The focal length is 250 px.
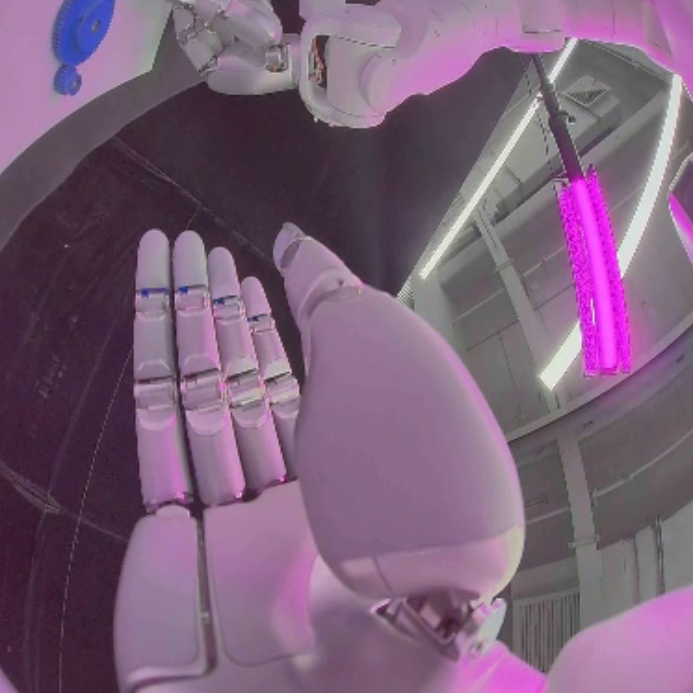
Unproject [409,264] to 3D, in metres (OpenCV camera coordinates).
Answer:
(0.370, -0.378, 1.406)

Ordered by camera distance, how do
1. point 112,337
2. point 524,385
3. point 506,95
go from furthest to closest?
point 524,385
point 506,95
point 112,337

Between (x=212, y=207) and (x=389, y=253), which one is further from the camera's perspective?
(x=389, y=253)

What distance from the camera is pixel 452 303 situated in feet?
9.604

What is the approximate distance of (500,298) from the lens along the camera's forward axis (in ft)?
8.403

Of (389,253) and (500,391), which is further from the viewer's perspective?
(500,391)

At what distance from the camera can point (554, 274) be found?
7.350 ft

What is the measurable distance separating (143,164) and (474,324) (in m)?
3.120

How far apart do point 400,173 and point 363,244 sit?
33.4 cm

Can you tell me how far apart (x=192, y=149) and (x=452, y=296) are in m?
2.902

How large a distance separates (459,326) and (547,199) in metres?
1.739

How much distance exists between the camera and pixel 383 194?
3.562 feet

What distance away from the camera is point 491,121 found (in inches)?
41.35

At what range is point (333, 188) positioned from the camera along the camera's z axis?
0.981m

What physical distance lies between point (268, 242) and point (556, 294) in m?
2.931

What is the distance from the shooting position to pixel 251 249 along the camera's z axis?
0.969m

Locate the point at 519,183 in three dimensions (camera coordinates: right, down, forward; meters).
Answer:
(2.344, -1.704, 2.628)

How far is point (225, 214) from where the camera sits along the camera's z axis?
83.7 centimetres

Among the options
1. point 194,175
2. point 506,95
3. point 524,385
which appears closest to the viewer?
point 194,175

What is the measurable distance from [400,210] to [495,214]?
7.886 ft

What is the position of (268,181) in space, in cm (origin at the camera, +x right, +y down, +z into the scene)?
(-29.5, -50.5, 84.5)

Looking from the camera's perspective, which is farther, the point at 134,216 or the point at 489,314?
the point at 489,314

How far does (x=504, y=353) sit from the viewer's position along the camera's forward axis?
249.6cm
